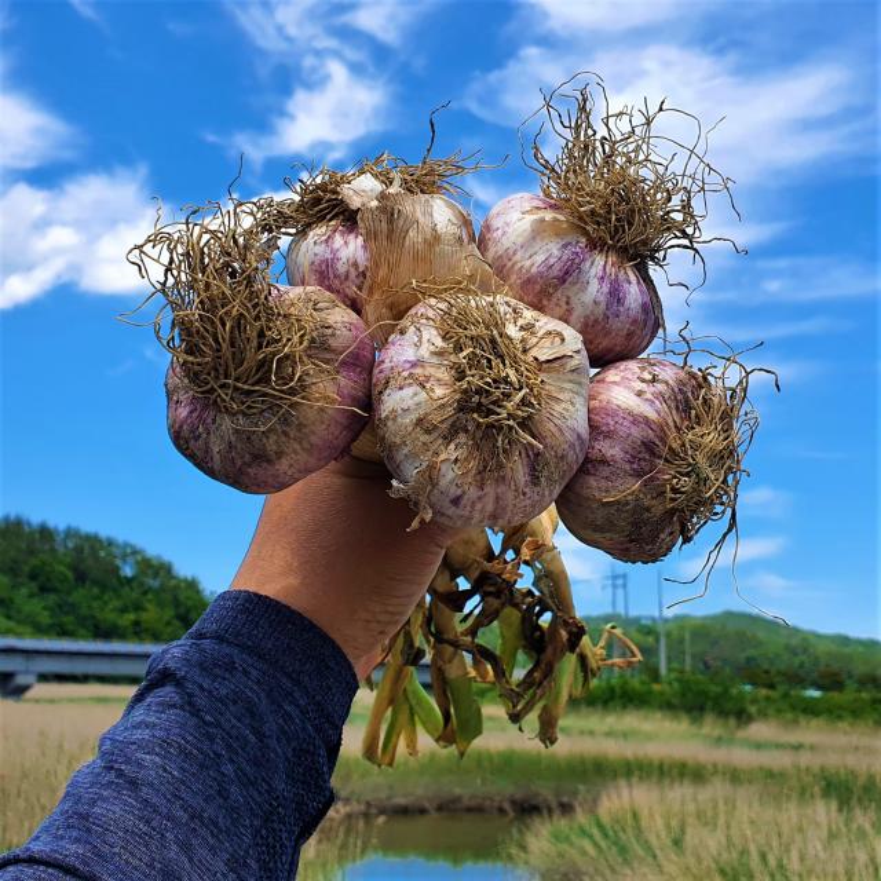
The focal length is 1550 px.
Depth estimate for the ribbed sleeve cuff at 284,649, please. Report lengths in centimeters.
66.6 cm.

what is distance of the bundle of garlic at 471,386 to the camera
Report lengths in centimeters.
60.5 cm.

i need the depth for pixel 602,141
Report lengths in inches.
28.9 in.

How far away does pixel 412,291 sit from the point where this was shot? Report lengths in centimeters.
65.9 cm.

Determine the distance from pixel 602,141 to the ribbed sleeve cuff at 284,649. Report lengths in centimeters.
28.0 cm.

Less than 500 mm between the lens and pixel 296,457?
No.

